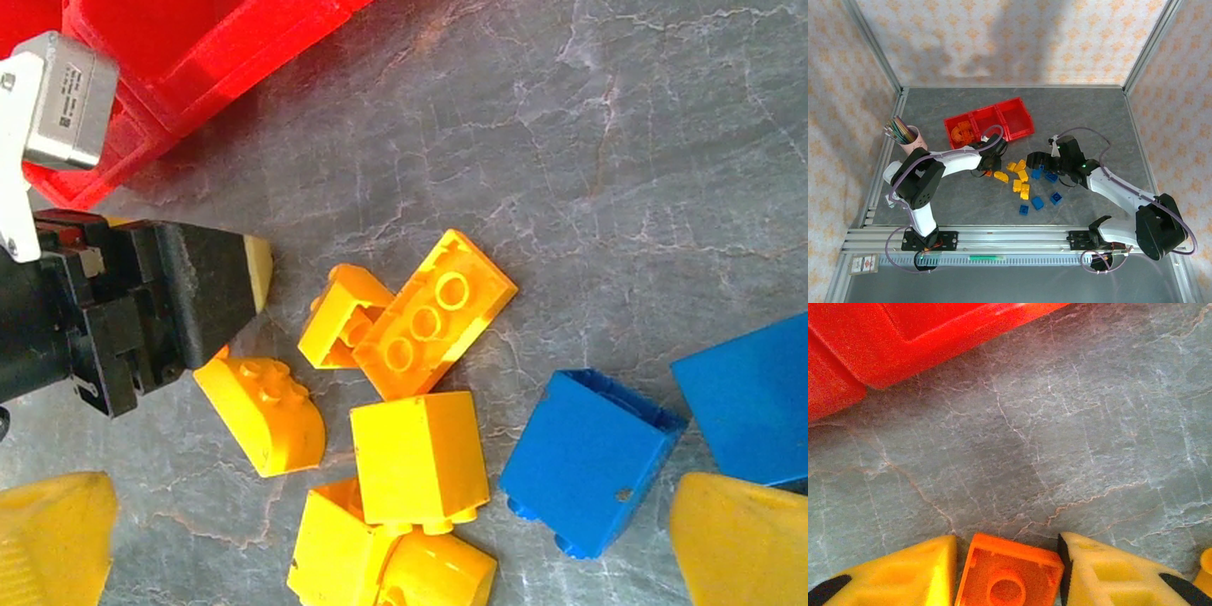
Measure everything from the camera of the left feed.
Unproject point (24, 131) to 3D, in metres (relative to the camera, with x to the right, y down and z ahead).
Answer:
(-0.126, -0.057, 0.179)

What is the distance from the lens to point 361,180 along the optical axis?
0.241 metres

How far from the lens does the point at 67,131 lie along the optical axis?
189mm

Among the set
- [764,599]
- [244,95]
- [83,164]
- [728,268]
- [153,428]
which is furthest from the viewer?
[153,428]

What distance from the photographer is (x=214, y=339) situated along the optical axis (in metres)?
0.223

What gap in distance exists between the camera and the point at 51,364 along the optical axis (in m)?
0.194

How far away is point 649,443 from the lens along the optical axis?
137 millimetres

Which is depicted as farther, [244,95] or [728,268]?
[244,95]

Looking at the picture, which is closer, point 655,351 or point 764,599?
point 764,599

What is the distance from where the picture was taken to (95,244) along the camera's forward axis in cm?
19.8

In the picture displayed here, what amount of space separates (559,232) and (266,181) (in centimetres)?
15.8

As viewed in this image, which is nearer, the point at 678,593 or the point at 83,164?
the point at 678,593

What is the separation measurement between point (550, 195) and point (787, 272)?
0.073 m

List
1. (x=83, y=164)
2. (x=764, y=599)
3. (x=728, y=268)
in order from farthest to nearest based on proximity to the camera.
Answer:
(x=83, y=164) > (x=728, y=268) > (x=764, y=599)

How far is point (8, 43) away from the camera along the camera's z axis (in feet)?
1.091

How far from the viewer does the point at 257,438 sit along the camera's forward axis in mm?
220

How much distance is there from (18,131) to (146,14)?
129 millimetres

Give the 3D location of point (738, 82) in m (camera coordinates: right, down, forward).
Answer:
(0.097, -0.064, 0.159)

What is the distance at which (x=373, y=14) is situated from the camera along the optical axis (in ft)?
0.805

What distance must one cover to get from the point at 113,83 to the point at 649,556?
240 mm

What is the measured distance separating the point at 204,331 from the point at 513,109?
0.481 ft

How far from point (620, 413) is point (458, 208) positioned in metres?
0.101

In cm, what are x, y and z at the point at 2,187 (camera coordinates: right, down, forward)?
(-13.3, -3.8, 17.7)
